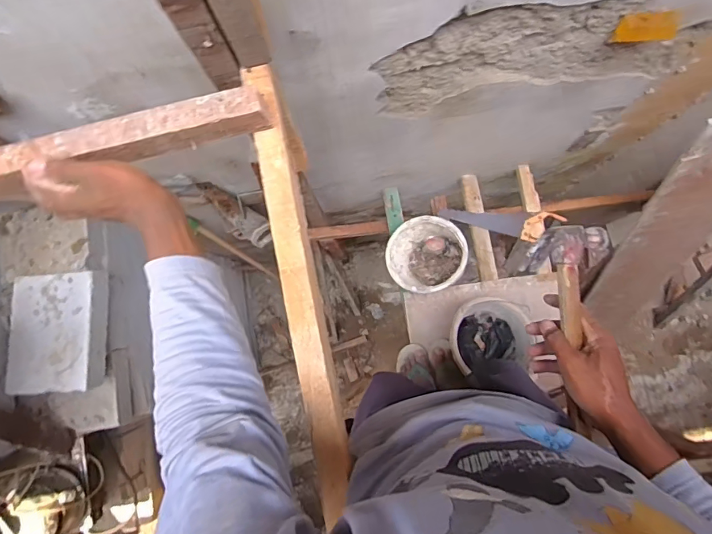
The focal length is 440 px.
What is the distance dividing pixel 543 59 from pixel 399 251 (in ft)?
2.41

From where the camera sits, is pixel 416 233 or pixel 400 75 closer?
pixel 400 75

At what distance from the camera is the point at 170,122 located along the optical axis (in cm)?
50.2

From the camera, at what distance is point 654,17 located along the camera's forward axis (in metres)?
0.73

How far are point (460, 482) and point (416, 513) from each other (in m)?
0.04

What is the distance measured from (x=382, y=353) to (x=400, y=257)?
1295mm

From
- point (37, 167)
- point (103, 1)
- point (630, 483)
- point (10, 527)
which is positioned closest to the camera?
point (630, 483)

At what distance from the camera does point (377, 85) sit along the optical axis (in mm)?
850

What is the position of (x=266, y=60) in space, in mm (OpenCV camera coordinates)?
(-111, -261, 546)

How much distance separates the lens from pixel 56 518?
5.381ft

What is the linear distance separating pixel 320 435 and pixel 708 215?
1361 millimetres

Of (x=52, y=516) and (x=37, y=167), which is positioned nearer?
(x=37, y=167)

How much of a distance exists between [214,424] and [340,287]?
2095 mm

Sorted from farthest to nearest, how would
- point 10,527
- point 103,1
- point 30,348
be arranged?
point 10,527, point 30,348, point 103,1

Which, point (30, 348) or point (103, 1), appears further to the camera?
point (30, 348)

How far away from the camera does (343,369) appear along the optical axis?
2.58m

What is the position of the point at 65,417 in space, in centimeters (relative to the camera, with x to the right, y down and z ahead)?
(-75.6, 38.9, 120.3)

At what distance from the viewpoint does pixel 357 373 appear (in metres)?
2.60

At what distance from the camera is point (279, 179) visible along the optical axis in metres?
0.53

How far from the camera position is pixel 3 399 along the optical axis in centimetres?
114.0

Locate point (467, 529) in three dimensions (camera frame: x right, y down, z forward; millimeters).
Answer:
(64, 148, 260)

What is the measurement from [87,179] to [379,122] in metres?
0.69

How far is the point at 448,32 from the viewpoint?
2.416 ft
